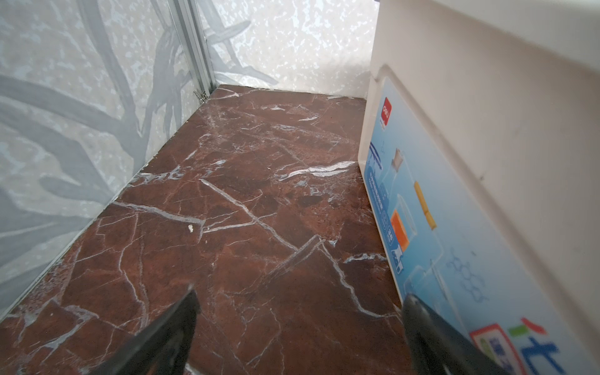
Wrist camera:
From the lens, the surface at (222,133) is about 30.6 cm away.
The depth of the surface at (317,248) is 19.3 cm.
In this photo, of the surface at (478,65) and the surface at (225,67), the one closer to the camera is the surface at (478,65).
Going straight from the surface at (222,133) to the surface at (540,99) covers 30.9 cm.
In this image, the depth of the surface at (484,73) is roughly 7.5 cm.
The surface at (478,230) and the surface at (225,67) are 47.2 cm apart.
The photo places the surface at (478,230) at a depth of 8.2 cm.
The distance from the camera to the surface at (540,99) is 5.8 cm.
